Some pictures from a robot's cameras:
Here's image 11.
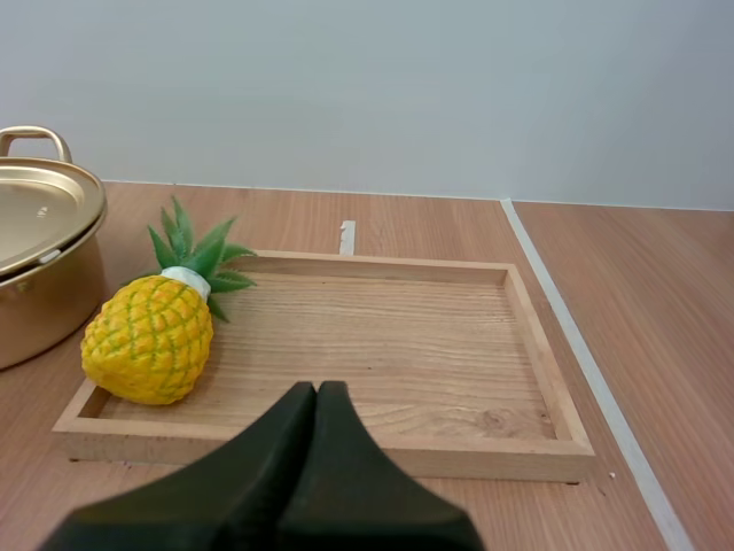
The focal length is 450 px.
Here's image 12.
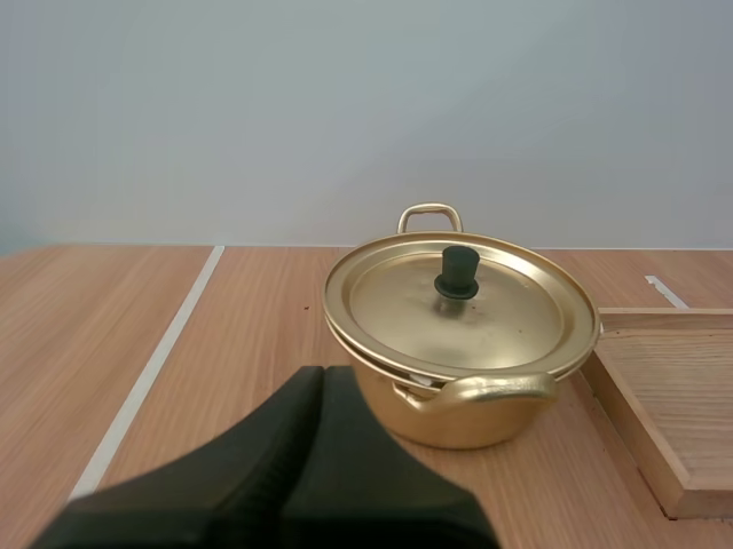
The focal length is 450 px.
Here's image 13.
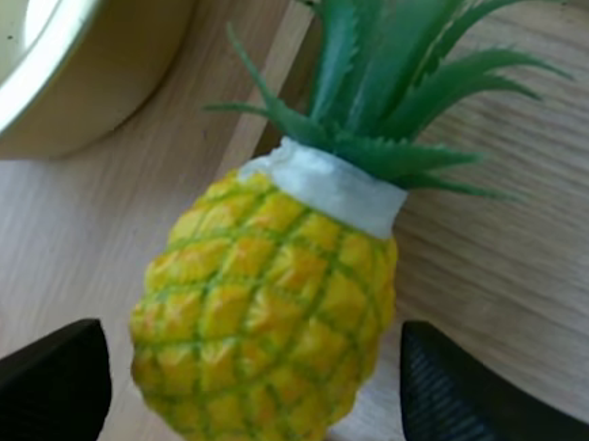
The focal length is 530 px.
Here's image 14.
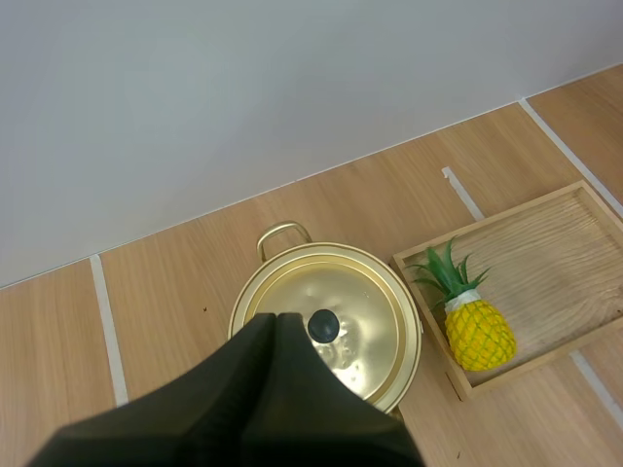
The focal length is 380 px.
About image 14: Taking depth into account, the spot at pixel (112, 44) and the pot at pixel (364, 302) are 28.1 cm apart.
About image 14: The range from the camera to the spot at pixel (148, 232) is 46.3 cm.
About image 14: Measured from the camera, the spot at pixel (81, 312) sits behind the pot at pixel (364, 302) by 7.5 cm.
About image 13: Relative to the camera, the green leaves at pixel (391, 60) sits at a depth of 11.0 cm.
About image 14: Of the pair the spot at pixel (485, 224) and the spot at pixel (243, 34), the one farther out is the spot at pixel (485, 224).
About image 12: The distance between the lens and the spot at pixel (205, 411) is 29.0 cm.
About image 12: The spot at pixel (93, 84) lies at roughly 39.8 cm from the camera.
